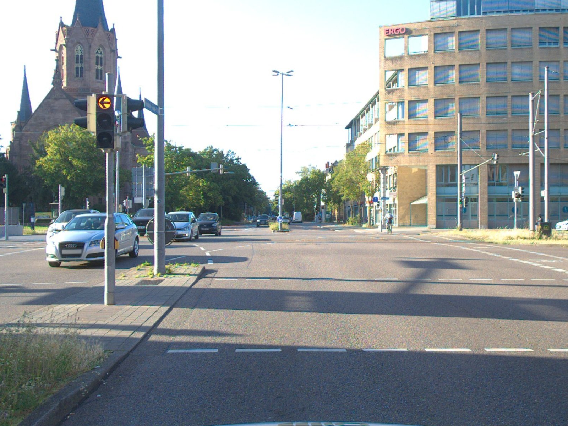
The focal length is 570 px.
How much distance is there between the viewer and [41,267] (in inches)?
646

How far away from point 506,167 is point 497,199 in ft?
19.1

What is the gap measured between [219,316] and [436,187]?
59.3 meters

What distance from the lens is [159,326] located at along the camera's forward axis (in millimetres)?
7607

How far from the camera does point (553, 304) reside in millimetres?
9322

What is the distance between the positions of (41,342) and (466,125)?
62.5 metres

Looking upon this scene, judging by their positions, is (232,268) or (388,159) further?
(388,159)

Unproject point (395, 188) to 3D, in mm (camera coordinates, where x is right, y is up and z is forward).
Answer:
(14923, 3132, 76385)

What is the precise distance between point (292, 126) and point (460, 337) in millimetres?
24305

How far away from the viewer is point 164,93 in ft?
42.8

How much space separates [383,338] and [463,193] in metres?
59.7

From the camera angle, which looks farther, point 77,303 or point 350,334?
point 77,303

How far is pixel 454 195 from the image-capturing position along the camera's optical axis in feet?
210

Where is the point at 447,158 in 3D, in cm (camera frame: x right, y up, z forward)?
(1815, 575, 6345)

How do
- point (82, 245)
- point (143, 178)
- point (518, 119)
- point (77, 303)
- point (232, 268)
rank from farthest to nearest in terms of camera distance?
point (518, 119) > point (143, 178) > point (82, 245) > point (232, 268) > point (77, 303)

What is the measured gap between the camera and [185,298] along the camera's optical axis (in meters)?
9.98

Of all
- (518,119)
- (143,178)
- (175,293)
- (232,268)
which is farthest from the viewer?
(518,119)

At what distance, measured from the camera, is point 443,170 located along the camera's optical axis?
211 feet

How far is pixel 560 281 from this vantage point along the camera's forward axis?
12177 mm

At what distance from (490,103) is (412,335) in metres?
60.8

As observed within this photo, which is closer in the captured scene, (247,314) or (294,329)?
(294,329)

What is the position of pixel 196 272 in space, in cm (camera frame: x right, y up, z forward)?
(-203, -131, 1331)

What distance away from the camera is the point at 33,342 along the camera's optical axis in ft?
17.1
